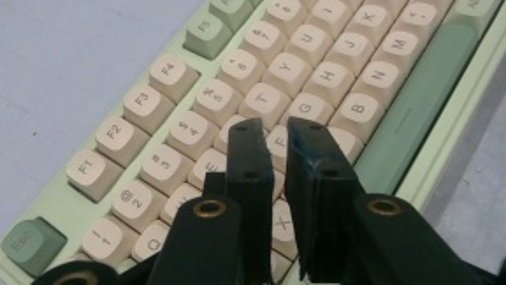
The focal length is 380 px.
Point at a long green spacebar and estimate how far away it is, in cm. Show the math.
Position in the image: (392, 145)
Edges: (398, 96), (434, 117)
Size in the image = sqrt((434 - 398)**2 + (117 - 96)**2) = 42 px
True size ~ 1.7 cm
Distance from the camera = focal length * true size / size in the image = 380 * 1.7 / 42 = 15.4 cm
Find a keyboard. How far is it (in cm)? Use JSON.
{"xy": [357, 48], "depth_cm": 16.8}
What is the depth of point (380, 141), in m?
0.150
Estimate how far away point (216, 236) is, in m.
0.068
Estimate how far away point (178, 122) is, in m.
0.164
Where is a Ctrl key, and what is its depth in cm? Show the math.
Position in the image: (34, 241)
Edges: (12, 228), (52, 259)
Size in the image = sqrt((52 - 12)**2 + (259 - 228)**2) = 51 px
True size ~ 2.0 cm
Distance from the camera = focal length * true size / size in the image = 380 * 2.0 / 51 = 14.9 cm
